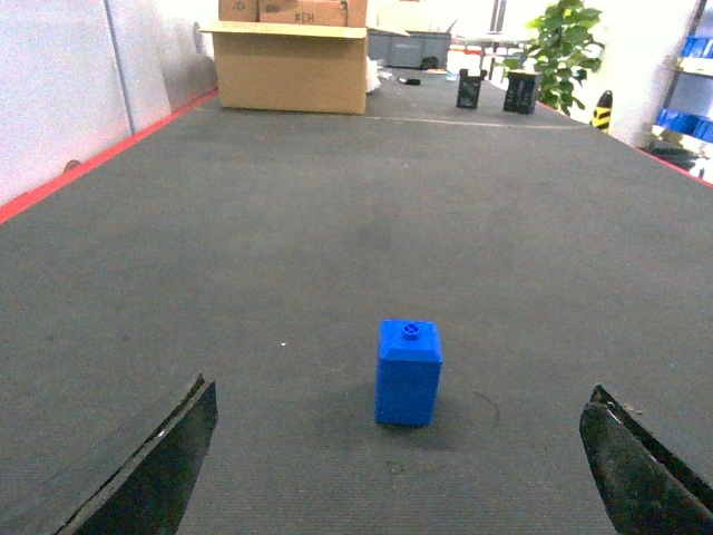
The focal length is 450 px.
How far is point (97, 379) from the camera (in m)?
0.38
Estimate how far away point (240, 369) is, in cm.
39.6
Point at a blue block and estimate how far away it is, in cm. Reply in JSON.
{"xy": [409, 362], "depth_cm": 31.5}
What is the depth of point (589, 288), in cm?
54.6
